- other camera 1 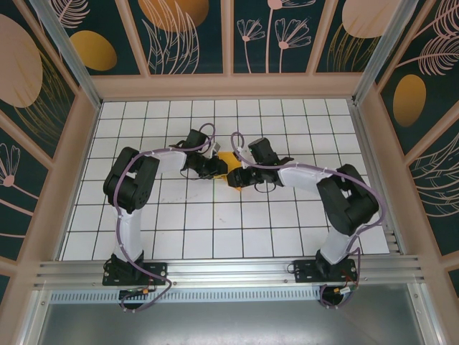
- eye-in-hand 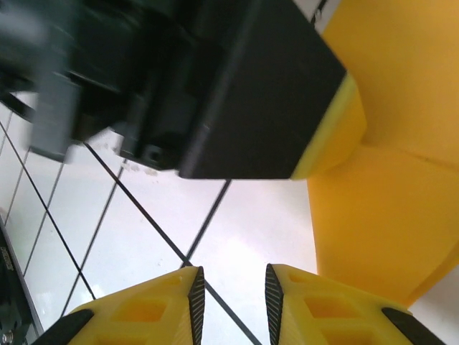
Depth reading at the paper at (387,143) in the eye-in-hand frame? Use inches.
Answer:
4.7
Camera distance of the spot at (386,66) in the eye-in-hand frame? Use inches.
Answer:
4.8
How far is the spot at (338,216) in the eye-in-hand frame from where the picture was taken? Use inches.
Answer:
5.1
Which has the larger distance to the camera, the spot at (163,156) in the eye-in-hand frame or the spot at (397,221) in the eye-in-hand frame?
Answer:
spot at (397,221) in the eye-in-hand frame
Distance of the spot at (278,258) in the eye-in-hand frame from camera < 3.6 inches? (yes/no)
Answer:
No.
